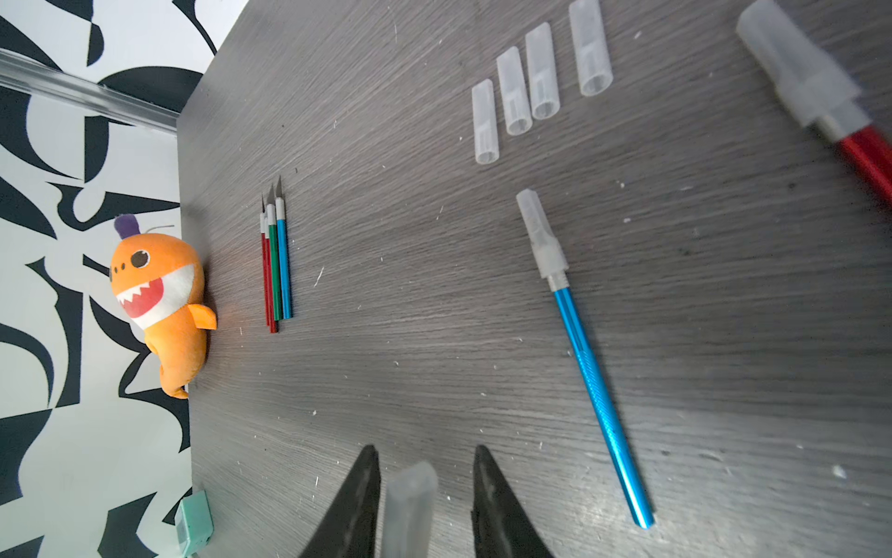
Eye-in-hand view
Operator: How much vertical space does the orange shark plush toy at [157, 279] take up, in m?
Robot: around 0.097 m
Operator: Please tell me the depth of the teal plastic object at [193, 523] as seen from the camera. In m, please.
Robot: around 0.461 m
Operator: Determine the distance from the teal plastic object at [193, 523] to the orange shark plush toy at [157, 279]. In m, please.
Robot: around 0.340 m
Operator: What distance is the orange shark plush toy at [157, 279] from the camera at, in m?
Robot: around 0.417 m
